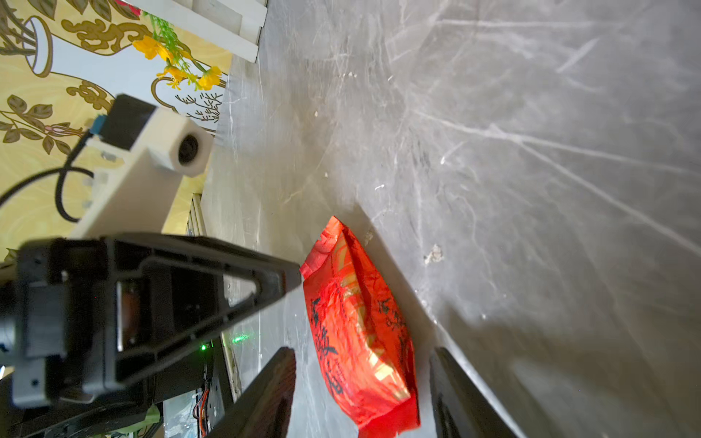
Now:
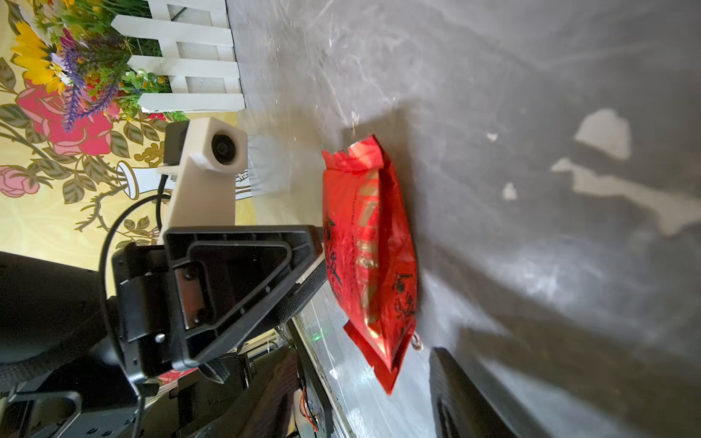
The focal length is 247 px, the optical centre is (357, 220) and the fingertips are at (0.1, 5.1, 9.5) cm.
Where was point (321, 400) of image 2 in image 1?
[225, 402]
